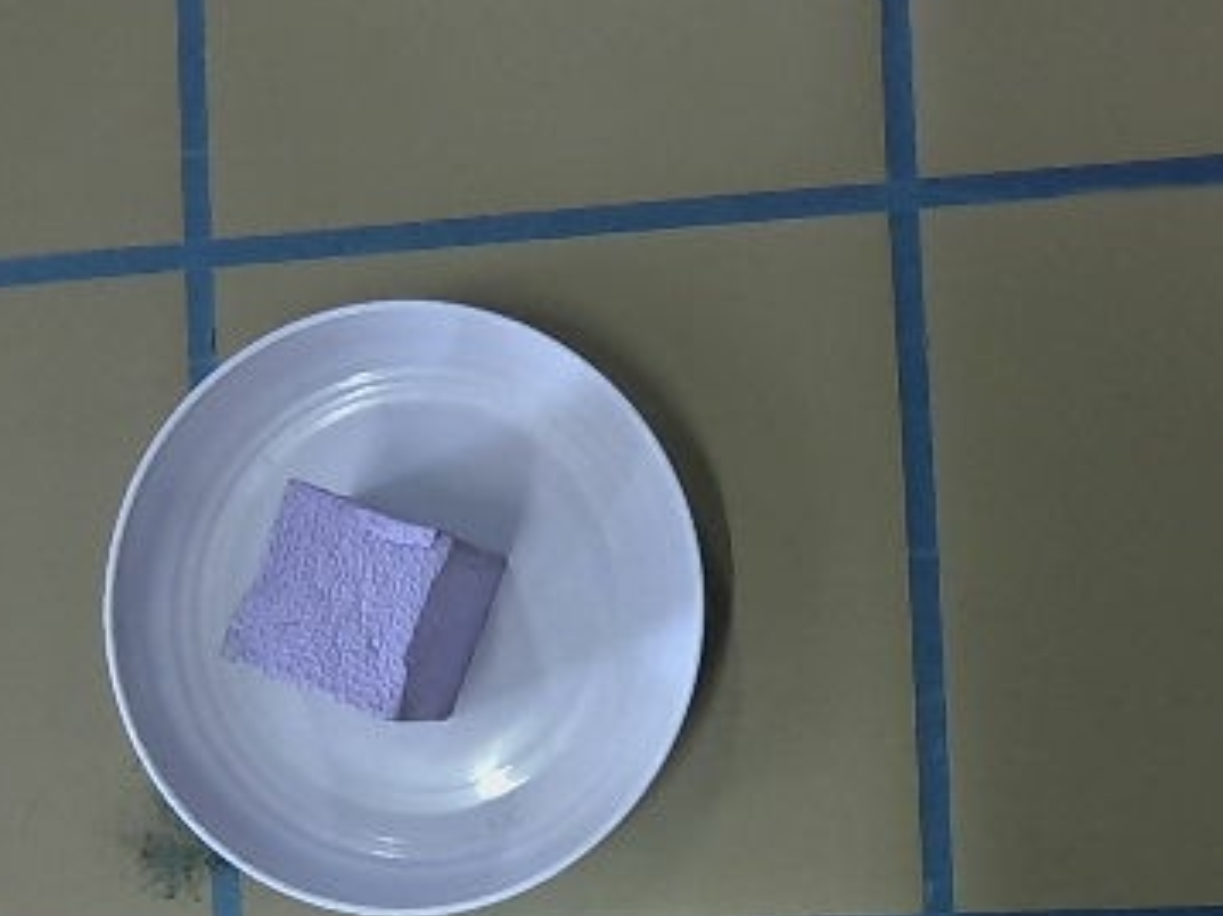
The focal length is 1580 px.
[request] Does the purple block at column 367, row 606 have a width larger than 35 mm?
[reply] yes
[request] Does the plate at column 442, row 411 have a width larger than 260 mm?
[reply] no
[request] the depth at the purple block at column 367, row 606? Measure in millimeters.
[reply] 474 mm
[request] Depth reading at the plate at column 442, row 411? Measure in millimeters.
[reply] 526 mm
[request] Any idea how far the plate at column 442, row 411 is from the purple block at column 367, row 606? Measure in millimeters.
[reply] 86 mm
